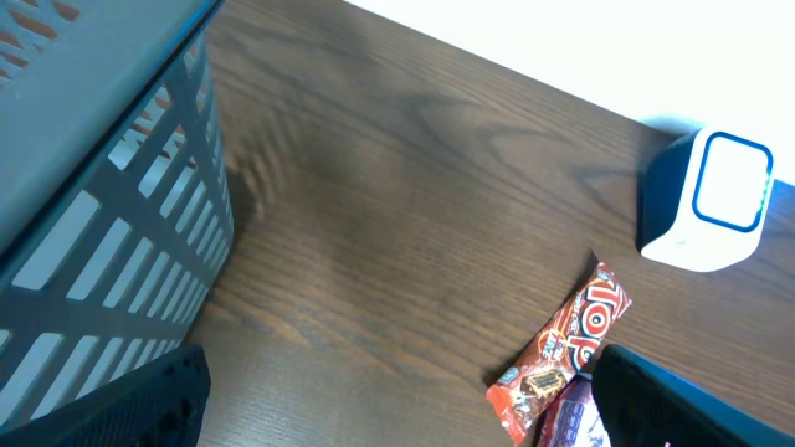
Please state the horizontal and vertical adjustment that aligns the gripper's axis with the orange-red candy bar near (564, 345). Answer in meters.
right 0.14, down 0.17
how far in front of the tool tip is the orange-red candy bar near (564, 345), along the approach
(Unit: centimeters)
19
